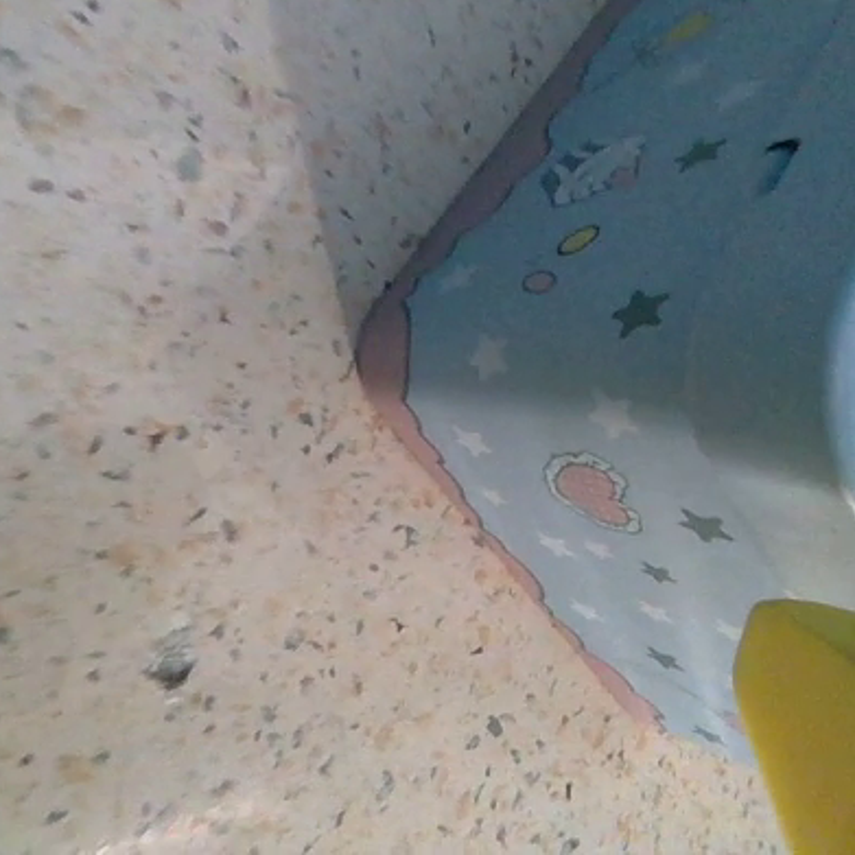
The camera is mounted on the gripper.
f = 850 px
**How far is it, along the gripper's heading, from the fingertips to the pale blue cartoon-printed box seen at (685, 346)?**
13 millimetres ahead.

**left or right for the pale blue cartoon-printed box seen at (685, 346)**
The pale blue cartoon-printed box seen at (685, 346)? right.

